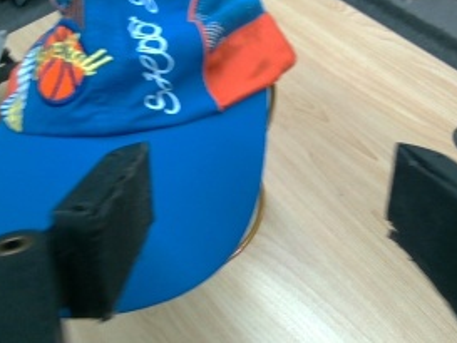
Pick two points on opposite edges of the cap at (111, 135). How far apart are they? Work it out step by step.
Real size ≈ 12.7 cm
Endpoints: (9, 91), (256, 198)
Size in pixels = √((256 - 9)² + (198 - 91)²) = 269 px
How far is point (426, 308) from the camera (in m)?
0.33
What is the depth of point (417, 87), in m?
0.46
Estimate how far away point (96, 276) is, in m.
0.07
